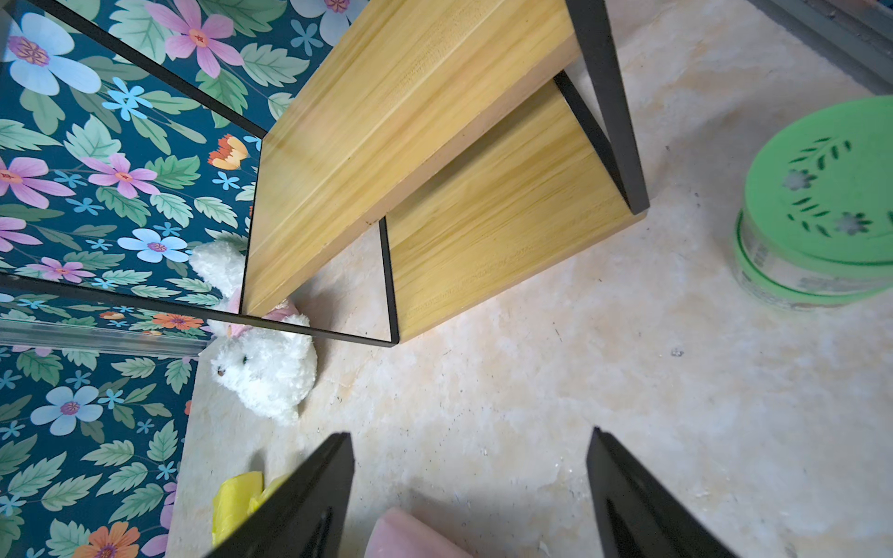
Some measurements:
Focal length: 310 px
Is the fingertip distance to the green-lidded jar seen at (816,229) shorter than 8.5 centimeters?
No

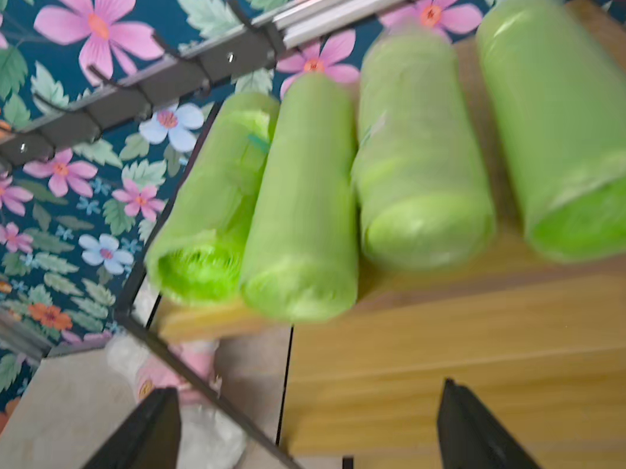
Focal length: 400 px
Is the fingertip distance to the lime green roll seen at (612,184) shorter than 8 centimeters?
No

